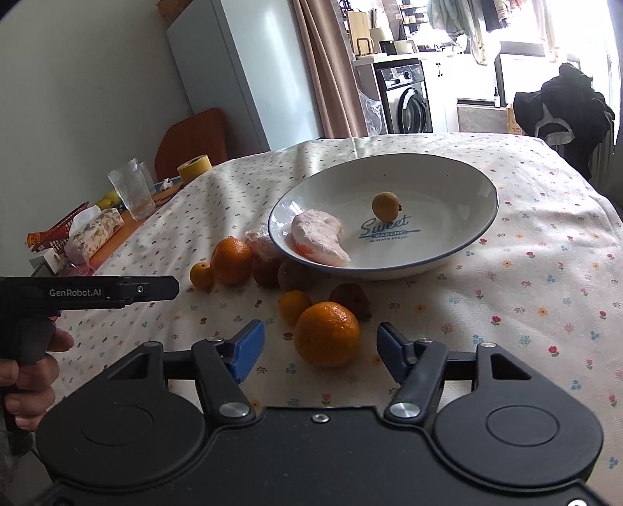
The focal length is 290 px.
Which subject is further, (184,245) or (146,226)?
(146,226)

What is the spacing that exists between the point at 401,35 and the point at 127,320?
9.741 feet

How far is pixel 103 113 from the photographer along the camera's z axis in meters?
0.912

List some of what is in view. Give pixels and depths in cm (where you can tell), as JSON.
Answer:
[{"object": "desk", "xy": [545, 249], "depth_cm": 18.2}, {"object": "white plate", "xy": [435, 224], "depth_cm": 24.3}, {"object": "dark fruit", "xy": [349, 299]}, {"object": "tape roll", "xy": [194, 166], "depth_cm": 58.5}, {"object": "tissue pack", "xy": [95, 232], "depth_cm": 46.6}]

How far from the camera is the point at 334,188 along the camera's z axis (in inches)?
12.33

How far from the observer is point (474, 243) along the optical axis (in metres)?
0.215

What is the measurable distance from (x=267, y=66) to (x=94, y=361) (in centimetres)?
112.0

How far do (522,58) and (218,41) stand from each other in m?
2.316

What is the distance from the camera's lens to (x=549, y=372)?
0.114 metres

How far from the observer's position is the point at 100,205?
26.30 inches

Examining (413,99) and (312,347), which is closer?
(312,347)

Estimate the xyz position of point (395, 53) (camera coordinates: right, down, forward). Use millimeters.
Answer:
(504, -1355, 1538)

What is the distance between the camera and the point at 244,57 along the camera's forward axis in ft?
2.835

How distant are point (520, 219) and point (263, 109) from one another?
102.0 centimetres

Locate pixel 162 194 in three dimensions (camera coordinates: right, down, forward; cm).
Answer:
(-39.1, -15.4, 63.7)

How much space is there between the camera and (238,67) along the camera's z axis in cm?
88.3

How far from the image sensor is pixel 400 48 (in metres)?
1.530

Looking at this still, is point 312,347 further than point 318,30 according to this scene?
No
